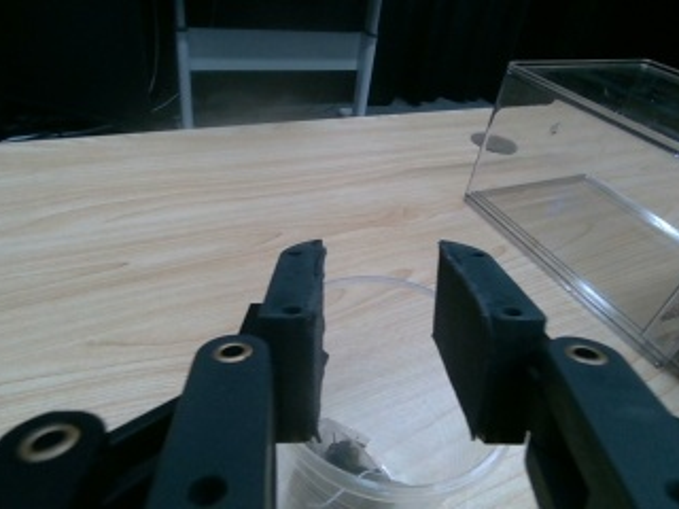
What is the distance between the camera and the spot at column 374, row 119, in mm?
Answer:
Around 490 mm.
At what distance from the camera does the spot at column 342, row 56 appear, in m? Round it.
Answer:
Around 1.80 m.
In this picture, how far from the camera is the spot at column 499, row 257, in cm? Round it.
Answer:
Around 33 cm.
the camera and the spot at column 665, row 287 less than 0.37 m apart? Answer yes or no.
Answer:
Yes.
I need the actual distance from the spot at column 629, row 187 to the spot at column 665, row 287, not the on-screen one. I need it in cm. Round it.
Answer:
Around 6 cm.
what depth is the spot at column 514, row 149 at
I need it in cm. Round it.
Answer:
Around 33 cm.
